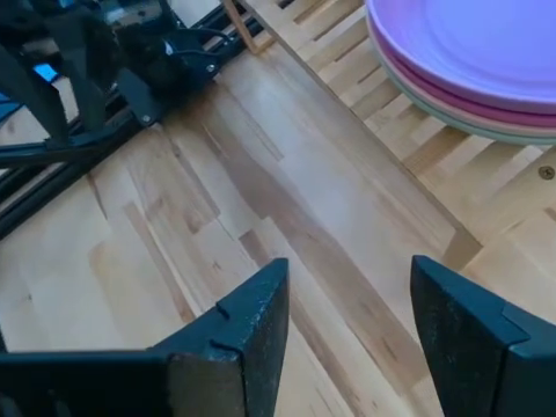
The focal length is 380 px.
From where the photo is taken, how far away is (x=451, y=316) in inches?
2.97

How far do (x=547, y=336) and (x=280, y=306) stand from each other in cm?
5.3

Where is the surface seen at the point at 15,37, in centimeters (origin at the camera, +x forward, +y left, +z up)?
(27.5, 17.9, 11.7)

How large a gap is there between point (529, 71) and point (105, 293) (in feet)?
1.58

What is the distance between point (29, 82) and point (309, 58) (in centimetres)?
19.2

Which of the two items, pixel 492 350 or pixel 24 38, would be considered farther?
pixel 24 38

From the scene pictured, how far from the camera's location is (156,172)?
509mm

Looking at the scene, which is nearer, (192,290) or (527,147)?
(527,147)

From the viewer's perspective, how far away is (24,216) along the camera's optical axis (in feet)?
1.81

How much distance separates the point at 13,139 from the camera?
2.016 feet

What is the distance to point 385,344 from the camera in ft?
1.17

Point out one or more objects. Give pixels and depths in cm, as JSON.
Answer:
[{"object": "purple plate", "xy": [518, 58], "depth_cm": 18.1}]

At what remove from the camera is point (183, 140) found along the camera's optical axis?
51.2cm

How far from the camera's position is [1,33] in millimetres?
271

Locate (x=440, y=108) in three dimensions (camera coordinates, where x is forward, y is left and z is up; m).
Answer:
(0.193, -0.087, 0.054)

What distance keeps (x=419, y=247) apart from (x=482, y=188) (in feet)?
0.56

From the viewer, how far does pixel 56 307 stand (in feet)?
1.62

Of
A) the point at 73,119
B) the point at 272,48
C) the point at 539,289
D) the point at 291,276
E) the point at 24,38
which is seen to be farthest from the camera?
the point at 73,119
